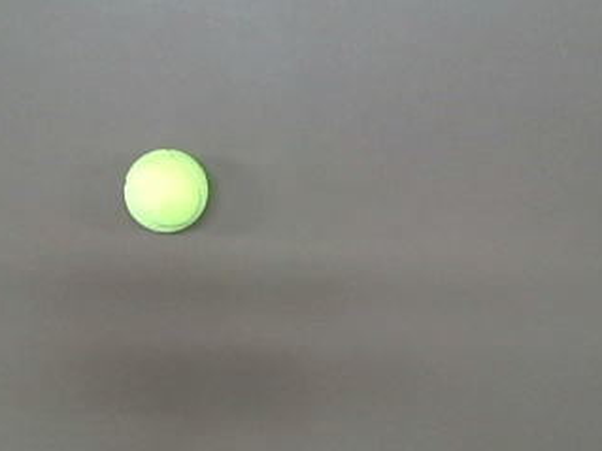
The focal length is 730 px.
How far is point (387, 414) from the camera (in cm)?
65.3
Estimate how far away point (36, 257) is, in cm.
62.7
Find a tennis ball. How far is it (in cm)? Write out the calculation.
Location: (165, 182)
Endpoints: (125, 191), (208, 191)
Apparent size = 208 - 125 = 83 px
Real size ≈ 6.5 cm
Depth = focal length · real size / apparent size = 730 · 6.5 / 83 = 57.2 cm
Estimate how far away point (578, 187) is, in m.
0.62
